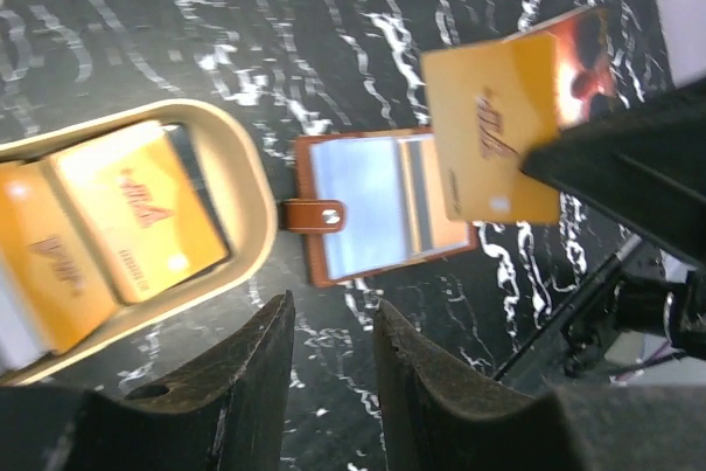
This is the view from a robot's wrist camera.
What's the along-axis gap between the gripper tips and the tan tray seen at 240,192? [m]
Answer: 0.120 meters
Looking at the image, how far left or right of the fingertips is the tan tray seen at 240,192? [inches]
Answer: 2.2 inches left
